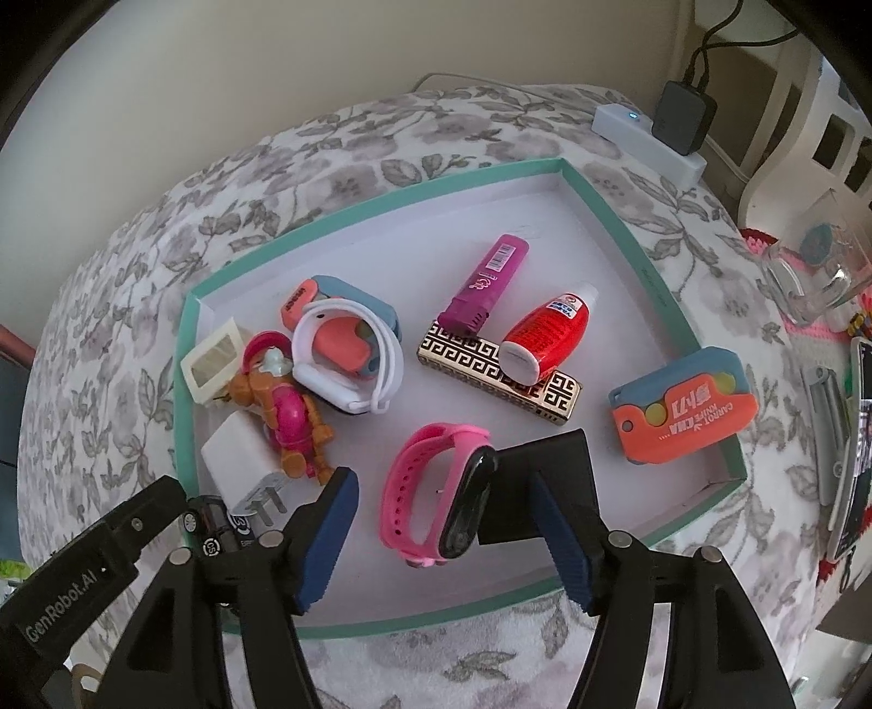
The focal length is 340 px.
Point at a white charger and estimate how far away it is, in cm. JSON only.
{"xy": [240, 458], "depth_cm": 14.5}
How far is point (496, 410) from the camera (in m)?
0.164
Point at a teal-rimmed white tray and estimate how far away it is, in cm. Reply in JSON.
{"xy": [654, 284], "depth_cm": 15.2}
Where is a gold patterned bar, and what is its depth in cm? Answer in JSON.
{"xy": [491, 371], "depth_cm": 15.5}
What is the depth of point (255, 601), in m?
0.052
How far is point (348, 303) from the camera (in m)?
0.147
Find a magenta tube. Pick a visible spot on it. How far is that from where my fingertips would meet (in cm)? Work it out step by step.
Where the fingertips would meet: at (444, 477), depth ≈ 12.9 cm
Magenta tube: at (485, 289), depth ≈ 16.2 cm
Forward = object depth - fingertip depth = 16.2 - 12.9 = 3.3 cm
Right of the fingertips ≈ 2.1 cm
Down from the fingertips ≈ -8.4 cm
Distance = √(forward² + right² + down²) = √(3.3² + 2.1² + (-8.4)²) = 9.3 cm
